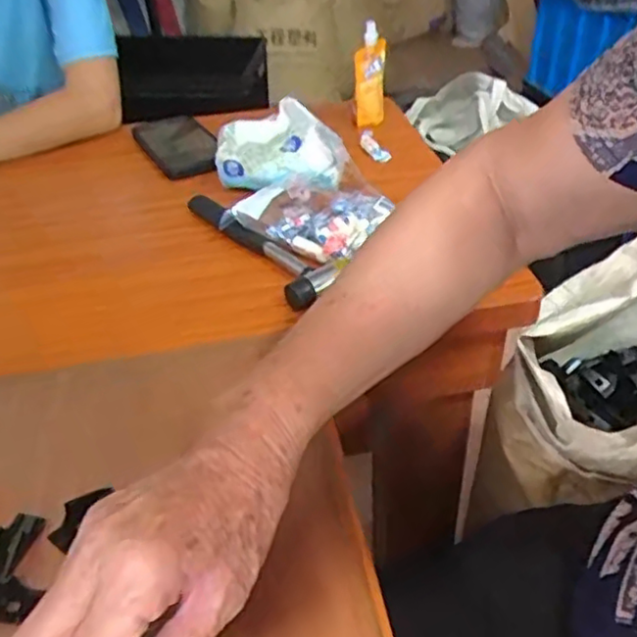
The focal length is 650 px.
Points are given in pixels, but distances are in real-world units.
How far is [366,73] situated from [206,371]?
50.0cm

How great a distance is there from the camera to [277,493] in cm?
29.0

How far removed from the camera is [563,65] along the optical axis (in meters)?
1.83

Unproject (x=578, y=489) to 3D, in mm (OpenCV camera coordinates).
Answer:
(232, 152, 581)

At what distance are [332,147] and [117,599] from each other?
56.2 centimetres

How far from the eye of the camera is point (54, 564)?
1.130 feet

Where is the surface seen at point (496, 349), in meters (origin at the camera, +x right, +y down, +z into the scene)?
(0.159, 0.028, 0.582)

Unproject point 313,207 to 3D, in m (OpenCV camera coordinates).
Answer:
(-0.005, -0.108, 0.634)

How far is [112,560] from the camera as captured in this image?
0.25 metres

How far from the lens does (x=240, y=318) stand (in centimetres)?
52.0

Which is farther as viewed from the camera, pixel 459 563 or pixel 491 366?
pixel 491 366

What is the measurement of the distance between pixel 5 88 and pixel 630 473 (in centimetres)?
93.9

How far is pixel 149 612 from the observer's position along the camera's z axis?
24.6 cm

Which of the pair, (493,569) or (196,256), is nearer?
(493,569)

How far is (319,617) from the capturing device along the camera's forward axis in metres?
0.32

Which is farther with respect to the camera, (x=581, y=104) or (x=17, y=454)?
(x=17, y=454)

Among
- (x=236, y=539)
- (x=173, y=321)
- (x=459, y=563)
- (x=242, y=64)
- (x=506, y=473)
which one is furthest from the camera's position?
(x=242, y=64)

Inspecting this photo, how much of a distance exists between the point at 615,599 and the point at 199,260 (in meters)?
0.41

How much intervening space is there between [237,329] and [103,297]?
13.3cm

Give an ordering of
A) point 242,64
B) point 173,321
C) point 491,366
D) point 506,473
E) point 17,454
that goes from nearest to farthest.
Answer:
point 17,454 → point 173,321 → point 491,366 → point 506,473 → point 242,64

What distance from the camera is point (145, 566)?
24.8 cm

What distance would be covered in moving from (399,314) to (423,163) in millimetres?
638

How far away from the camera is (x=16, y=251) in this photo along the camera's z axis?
2.010 ft
